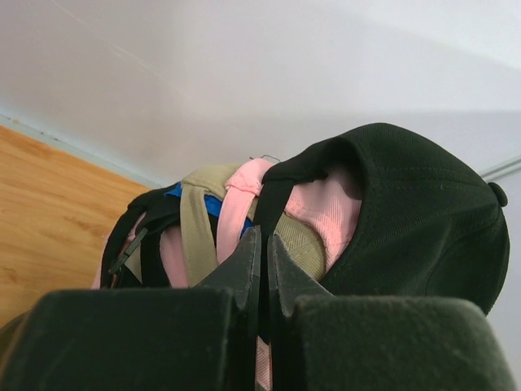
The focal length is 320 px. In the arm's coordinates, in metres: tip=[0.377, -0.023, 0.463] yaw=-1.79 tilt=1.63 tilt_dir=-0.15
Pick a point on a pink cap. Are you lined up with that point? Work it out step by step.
Pink cap: at (326, 208)
Spot straight below the gripper: left of the picture
Offset right in the picture ≈ 0.022 m
Offset up in the picture ≈ 0.021 m
Picture right, in the arm's axes = (cos(yaw), sin(yaw)) = (cos(-1.79), sin(-1.79)) = (-0.217, -0.976)
Picture up, in the arm's axes = (-sin(yaw), cos(yaw)) = (0.976, -0.217)
Move = offset right × picture right + offset up × picture up = 0.022 × (-0.217, -0.976) + 0.021 × (0.976, -0.217) = (0.016, -0.026) m
Goal = tip + move = (0.377, -0.023) + (0.016, -0.026) = (0.393, -0.049) m
Length of the move = √(0.016² + (-0.026)²) = 0.031 m
Lined up (within 0.02 m)? 0.031 ≥ 0.02, so no
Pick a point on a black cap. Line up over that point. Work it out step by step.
Black cap: at (415, 212)
Spot straight below the gripper: left of the picture
Offset right in the picture ≈ 0.050 m
Offset up in the picture ≈ 0.017 m
Picture right, in the arm's axes = (cos(yaw), sin(yaw)) = (cos(-1.79), sin(-1.79)) = (-0.217, -0.976)
Picture up, in the arm's axes = (-sin(yaw), cos(yaw)) = (0.976, -0.217)
Move = offset right × picture right + offset up × picture up = 0.050 × (-0.217, -0.976) + 0.017 × (0.976, -0.217) = (0.006, -0.052) m
Goal = tip + move = (0.377, -0.023) + (0.006, -0.052) = (0.383, -0.075) m
Length of the move = √(0.006² + (-0.052)²) = 0.052 m
Lined up to begin with (within 0.02 m)? 0.052 ≥ 0.02, so no
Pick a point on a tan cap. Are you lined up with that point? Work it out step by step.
Tan cap: at (194, 224)
Spot straight below the gripper: left of the picture
Offset right in the picture ≈ -0.019 m (measured parallel to the ground, though from here the point appears right of the landing spot)
Offset up in the picture ≈ 0.014 m
Picture right, in the arm's axes = (cos(yaw), sin(yaw)) = (cos(-1.79), sin(-1.79)) = (-0.217, -0.976)
Picture up, in the arm's axes = (-sin(yaw), cos(yaw)) = (0.976, -0.217)
Move = offset right × picture right + offset up × picture up = -0.019 × (-0.217, -0.976) + 0.014 × (0.976, -0.217) = (0.018, 0.016) m
Goal = tip + move = (0.377, -0.023) + (0.018, 0.016) = (0.395, -0.007) m
Length of the move = √(0.018² + 0.016²) = 0.024 m
Lined up (within 0.02 m)? 0.024 ≥ 0.02, so no
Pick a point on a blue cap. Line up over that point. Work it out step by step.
Blue cap: at (213, 204)
Spot straight below the gripper: left of the picture
Offset right in the picture ≈ -0.015 m (measured parallel to the ground, though from here the point appears right of the landing spot)
Offset up in the picture ≈ 0.026 m
Picture right, in the arm's axes = (cos(yaw), sin(yaw)) = (cos(-1.79), sin(-1.79)) = (-0.217, -0.976)
Picture up, in the arm's axes = (-sin(yaw), cos(yaw)) = (0.976, -0.217)
Move = offset right × picture right + offset up × picture up = -0.015 × (-0.217, -0.976) + 0.026 × (0.976, -0.217) = (0.029, 0.009) m
Goal = tip + move = (0.377, -0.023) + (0.029, 0.009) = (0.406, -0.014) m
Length of the move = √(0.029² + 0.009²) = 0.030 m
Lined up to begin with (within 0.02 m)? 0.030 ≥ 0.02, so no
